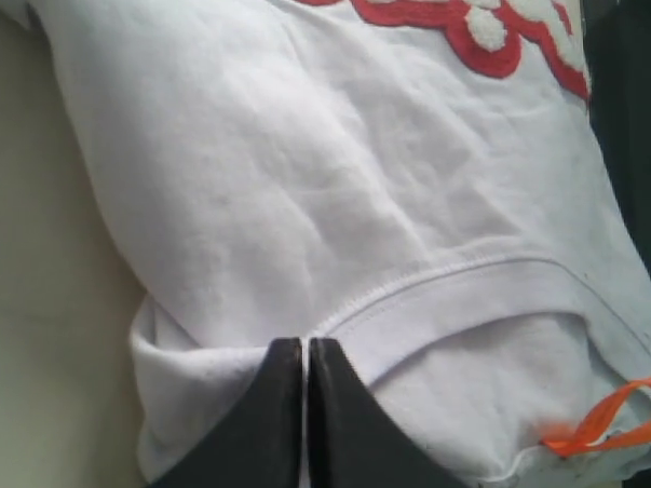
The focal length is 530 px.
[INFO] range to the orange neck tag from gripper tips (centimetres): 8.5
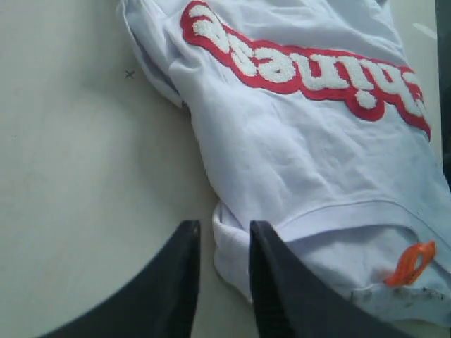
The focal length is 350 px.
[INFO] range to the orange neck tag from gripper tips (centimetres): 15.7
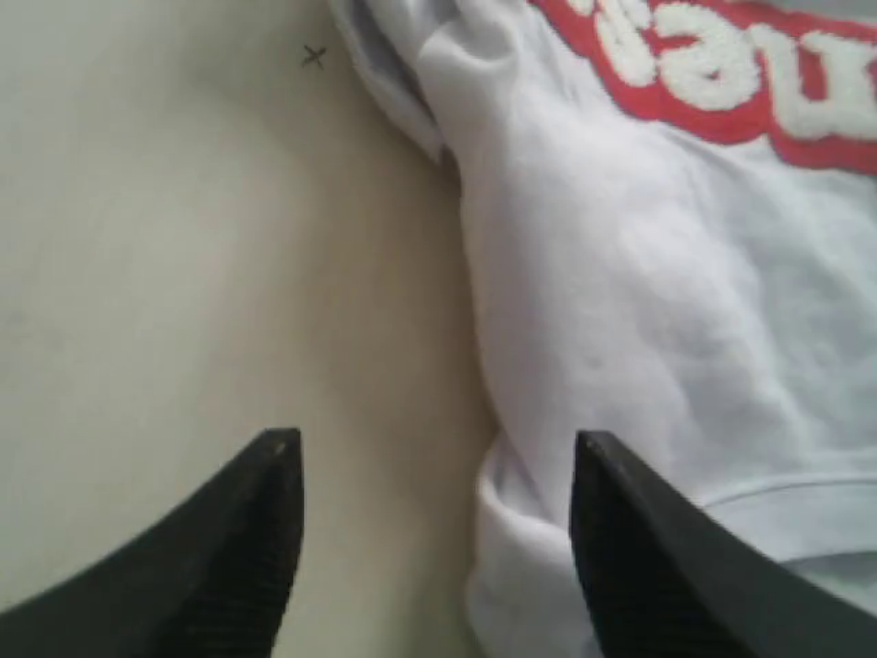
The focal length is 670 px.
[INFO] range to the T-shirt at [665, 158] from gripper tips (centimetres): 12.0
